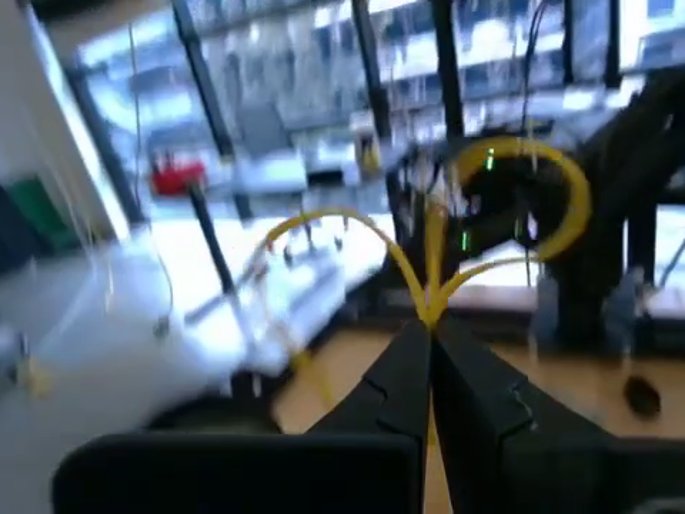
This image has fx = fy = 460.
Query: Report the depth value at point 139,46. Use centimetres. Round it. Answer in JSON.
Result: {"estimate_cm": 365}
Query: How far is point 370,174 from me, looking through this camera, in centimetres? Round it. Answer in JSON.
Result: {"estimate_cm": 208}
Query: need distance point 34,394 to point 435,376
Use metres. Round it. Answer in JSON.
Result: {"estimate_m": 2.97}
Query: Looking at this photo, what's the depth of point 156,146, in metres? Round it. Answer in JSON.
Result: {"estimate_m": 3.93}
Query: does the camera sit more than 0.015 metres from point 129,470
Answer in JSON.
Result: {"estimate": true}
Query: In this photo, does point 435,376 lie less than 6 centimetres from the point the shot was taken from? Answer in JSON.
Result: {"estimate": false}
